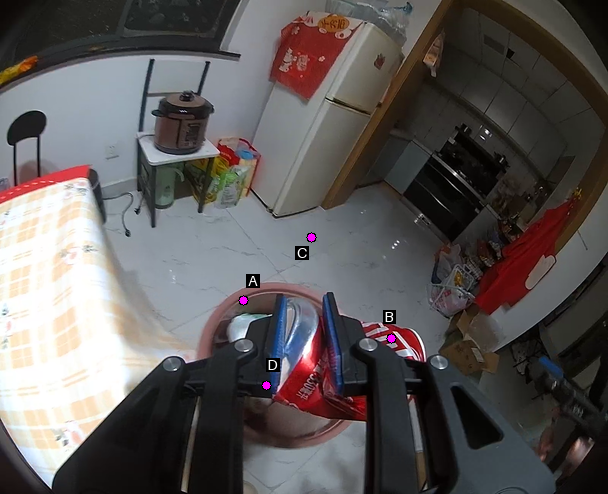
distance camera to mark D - 7 cm
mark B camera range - 11 cm
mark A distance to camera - 34 cm
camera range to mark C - 164 cm
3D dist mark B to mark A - 27 cm
